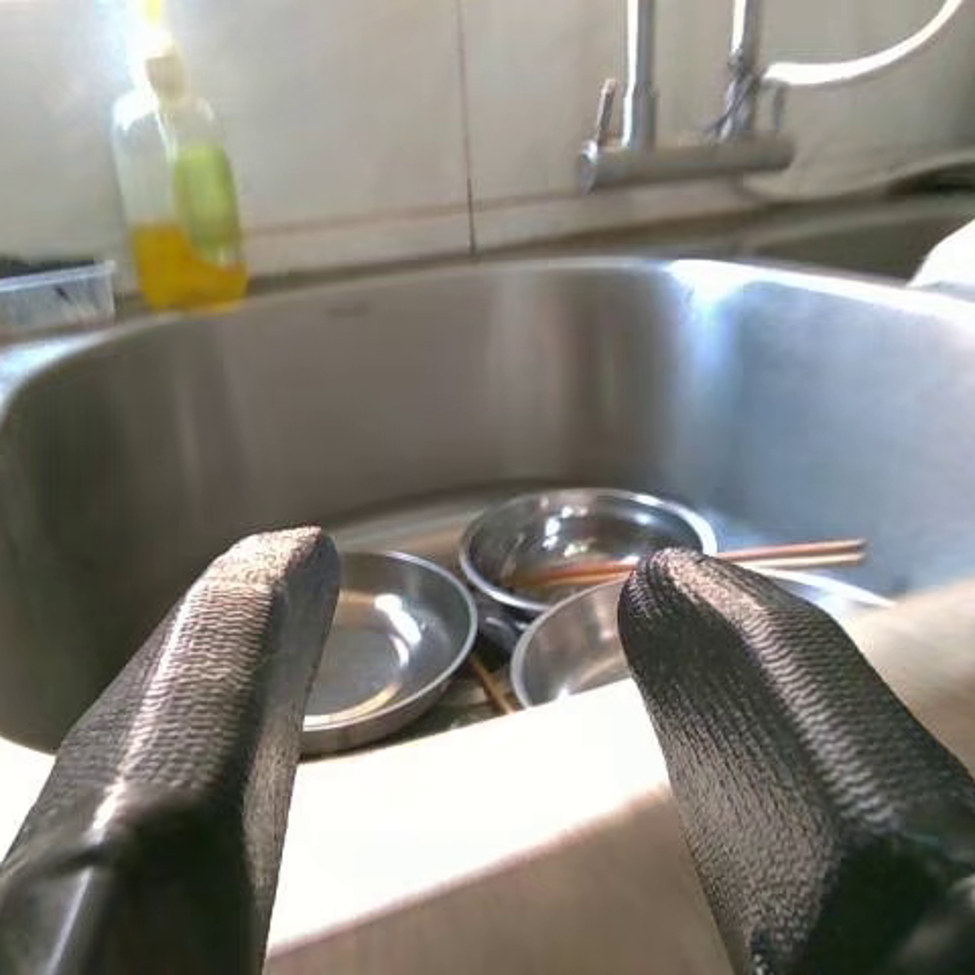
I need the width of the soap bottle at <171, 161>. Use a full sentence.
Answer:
Measured across, the soap bottle at <171, 161> comes to 6.7 cm.
